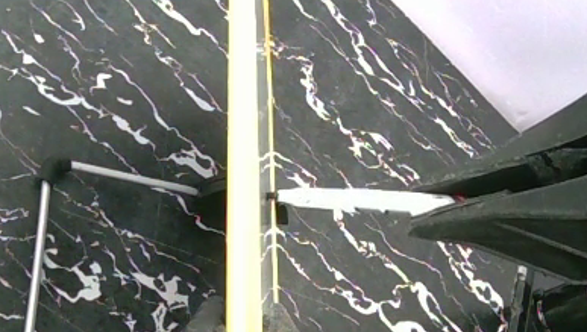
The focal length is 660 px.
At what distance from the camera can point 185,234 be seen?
423mm

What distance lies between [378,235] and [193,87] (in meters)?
0.193

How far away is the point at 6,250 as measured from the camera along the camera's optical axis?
13.50 inches

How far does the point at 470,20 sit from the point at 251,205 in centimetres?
71.0

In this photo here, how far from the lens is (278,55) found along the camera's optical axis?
1.914 feet

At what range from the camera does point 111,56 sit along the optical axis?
0.462m

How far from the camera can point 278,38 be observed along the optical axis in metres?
0.596

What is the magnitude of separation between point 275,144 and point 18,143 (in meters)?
0.204

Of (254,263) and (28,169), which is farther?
(28,169)

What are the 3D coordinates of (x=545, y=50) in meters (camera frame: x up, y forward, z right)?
(0.128, 0.776, 0.284)

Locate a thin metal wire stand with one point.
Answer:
(37, 275)

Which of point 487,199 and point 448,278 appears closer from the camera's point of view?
point 487,199

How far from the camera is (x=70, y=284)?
1.169 feet

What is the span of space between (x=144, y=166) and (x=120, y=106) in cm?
4.6

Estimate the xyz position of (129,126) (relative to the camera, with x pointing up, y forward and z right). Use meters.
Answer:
(0.026, 0.441, -0.111)

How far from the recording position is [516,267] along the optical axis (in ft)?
2.143

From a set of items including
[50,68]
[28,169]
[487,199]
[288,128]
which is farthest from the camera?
[288,128]

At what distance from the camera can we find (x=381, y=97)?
2.145 feet
